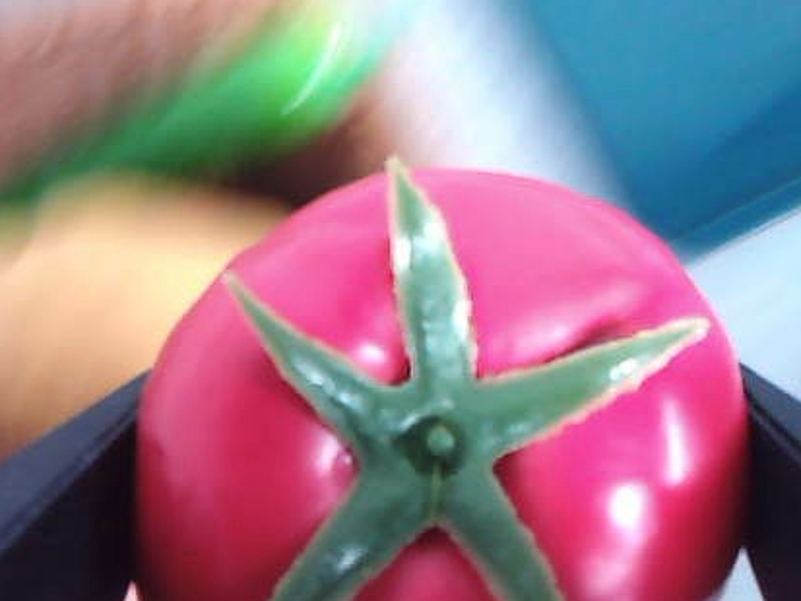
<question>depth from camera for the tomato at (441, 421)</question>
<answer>Approximately 98 millimeters</answer>
